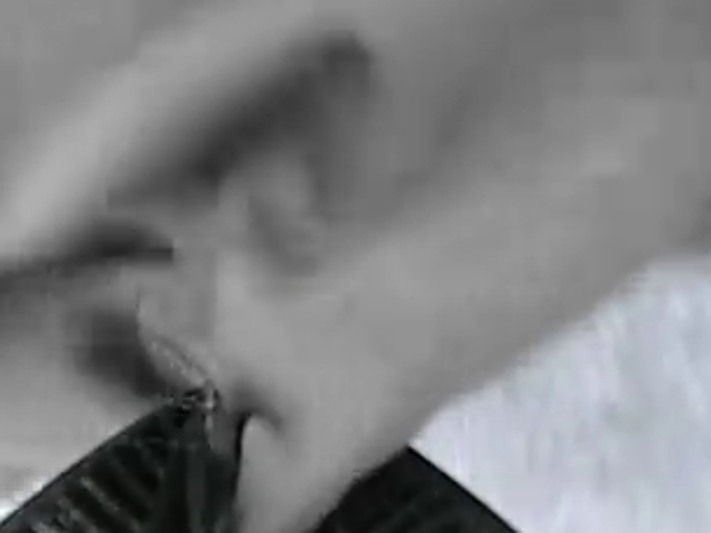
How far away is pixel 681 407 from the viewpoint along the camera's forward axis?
0.164 metres

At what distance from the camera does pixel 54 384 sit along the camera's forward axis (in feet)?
0.524

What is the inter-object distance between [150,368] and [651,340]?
0.075 meters

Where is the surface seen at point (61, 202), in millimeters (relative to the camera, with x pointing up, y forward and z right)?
(9, 150, -42)

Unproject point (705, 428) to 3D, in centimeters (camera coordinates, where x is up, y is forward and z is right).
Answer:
(-2.5, 16.6, 5.3)

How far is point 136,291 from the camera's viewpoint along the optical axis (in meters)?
0.159

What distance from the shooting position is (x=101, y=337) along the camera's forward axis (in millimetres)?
160

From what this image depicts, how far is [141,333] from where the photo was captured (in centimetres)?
16.0

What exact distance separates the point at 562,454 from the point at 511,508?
0.50 inches

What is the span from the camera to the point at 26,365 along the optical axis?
15.9cm

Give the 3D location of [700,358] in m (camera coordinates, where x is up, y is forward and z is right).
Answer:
(-0.014, 0.161, 0.051)

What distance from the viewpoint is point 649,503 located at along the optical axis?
0.172 metres

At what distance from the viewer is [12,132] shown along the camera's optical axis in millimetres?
149

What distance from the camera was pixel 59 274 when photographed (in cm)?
15.8
